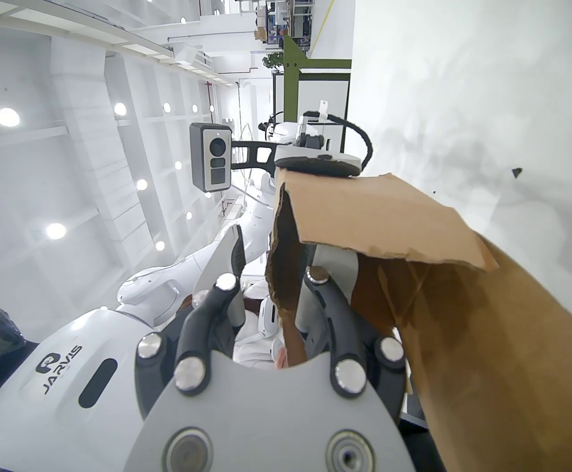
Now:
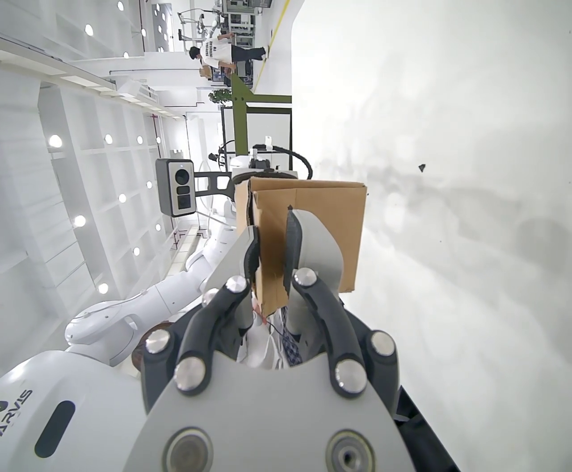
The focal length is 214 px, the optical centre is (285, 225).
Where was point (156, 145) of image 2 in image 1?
[210, 114]
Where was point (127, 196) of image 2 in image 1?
[182, 164]
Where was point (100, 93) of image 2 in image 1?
[159, 61]
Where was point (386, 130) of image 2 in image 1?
[480, 104]
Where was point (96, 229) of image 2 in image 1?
[155, 193]
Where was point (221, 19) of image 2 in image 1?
out of view
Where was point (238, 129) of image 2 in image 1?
[288, 99]
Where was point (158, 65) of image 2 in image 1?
[213, 30]
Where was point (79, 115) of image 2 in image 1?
[141, 83]
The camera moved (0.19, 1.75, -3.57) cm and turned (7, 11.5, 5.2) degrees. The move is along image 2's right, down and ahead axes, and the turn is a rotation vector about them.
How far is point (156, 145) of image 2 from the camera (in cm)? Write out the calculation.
Match in image 1: (210, 114)
Lens distortion: small
Without the rotation = (210, 114) rotated by (-7, -11.5, -5.2) degrees = (154, 146)
Disparity in x = 154 - 156 = -2 px, too small to triangulate
Estimated depth: about 593.6 cm
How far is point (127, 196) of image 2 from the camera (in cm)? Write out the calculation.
Match in image 1: (182, 164)
Lens distortion: too large to triangulate
Estimated depth: about 484.9 cm
